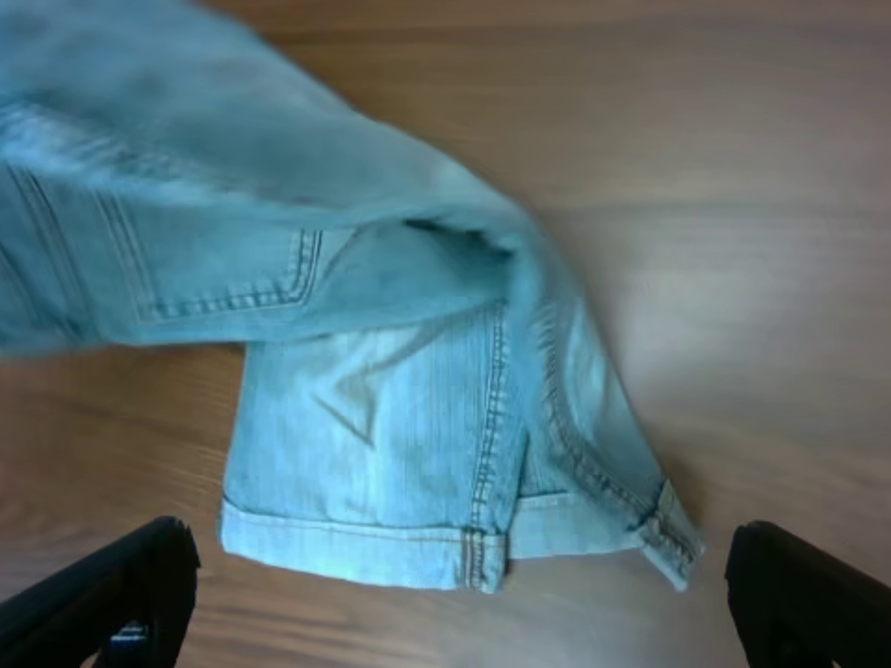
If the gripper moves 40 cm in the direction it points, is it still short of the denim, or not?
[A] Yes [B] No
Answer: B
For alignment with the denim, is a rightward move of the end effector required?
[A] Yes [B] No
Answer: B
